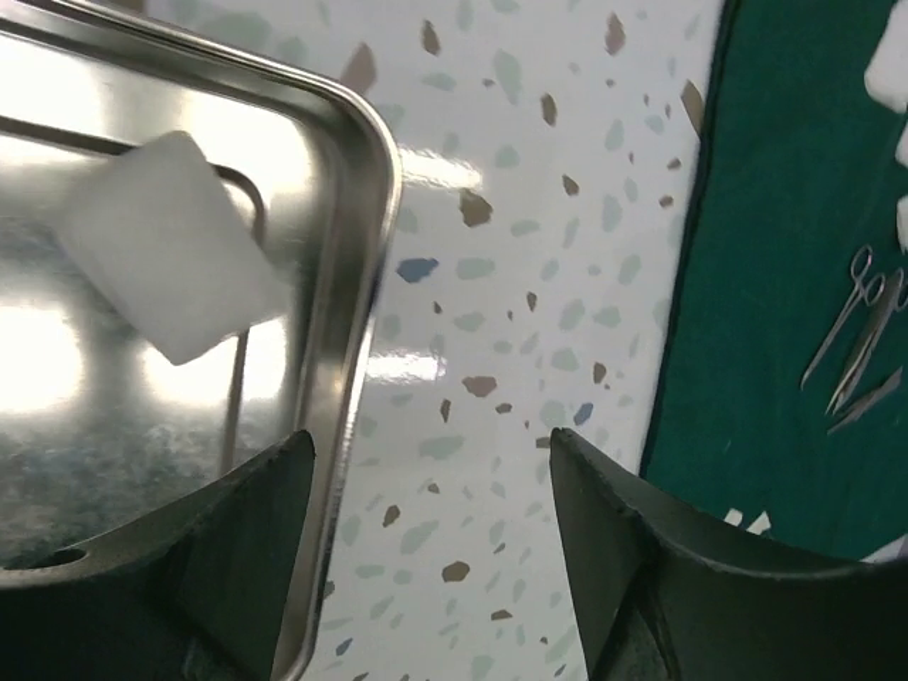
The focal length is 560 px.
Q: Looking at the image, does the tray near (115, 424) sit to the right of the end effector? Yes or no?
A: No
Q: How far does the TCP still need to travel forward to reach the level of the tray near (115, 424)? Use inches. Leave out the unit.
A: 1.3
